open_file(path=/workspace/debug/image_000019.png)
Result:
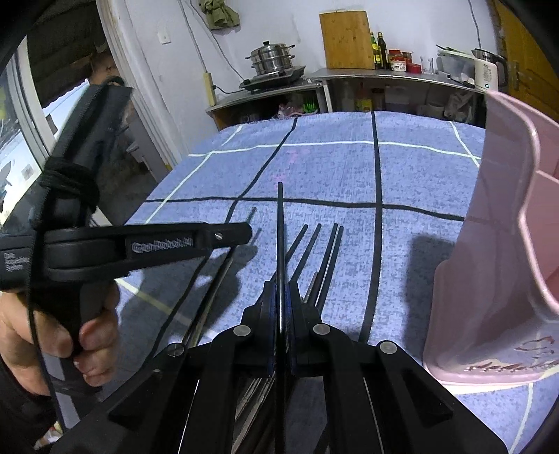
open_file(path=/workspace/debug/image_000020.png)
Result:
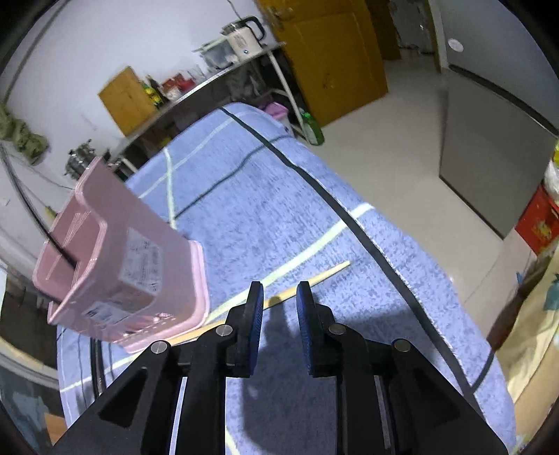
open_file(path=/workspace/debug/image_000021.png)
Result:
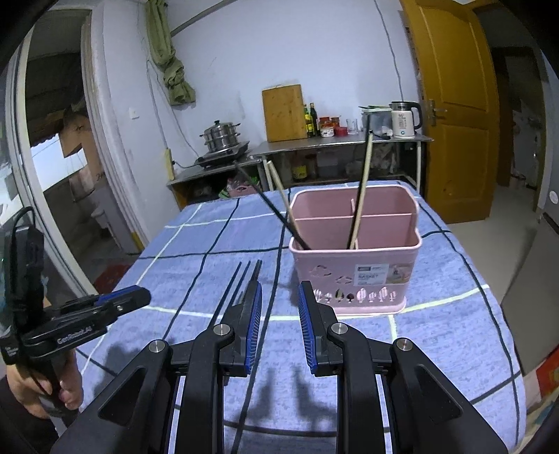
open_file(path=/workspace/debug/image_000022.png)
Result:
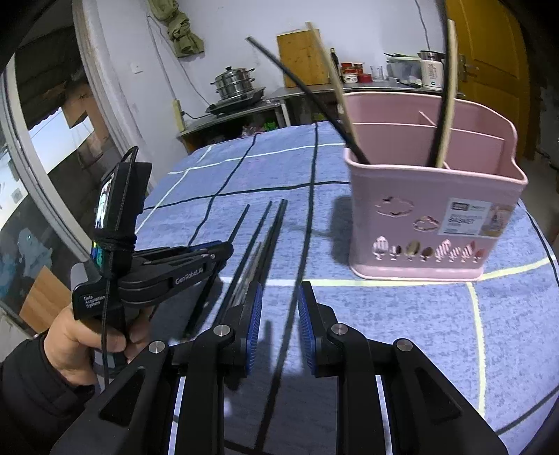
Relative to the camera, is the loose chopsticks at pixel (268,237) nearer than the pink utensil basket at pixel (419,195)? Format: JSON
{"result": false}

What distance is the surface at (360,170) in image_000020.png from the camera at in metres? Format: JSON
{"result_m": 1.115}

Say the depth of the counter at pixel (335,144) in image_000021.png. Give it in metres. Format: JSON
{"result_m": 1.137}

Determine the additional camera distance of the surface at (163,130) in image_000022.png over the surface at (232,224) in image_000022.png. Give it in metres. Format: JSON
{"result_m": 0.823}

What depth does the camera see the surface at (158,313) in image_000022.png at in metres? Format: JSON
{"result_m": 0.208}

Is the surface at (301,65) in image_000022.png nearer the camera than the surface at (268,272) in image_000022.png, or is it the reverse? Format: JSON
{"result": "surface at (268,272) in image_000022.png"}

